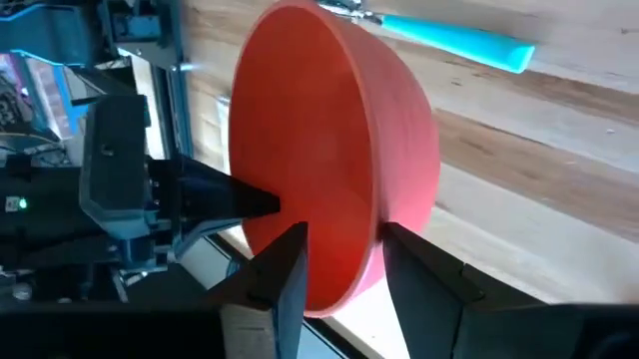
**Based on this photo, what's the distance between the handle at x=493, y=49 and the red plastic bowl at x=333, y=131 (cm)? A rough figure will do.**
12 centimeters or so.

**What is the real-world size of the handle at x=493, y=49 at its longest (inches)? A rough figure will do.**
Around 4 inches, longest side.

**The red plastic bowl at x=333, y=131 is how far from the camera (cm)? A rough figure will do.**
Its depth is about 21 centimeters.

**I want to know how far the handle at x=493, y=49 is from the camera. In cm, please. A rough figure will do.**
That's 21 centimeters.

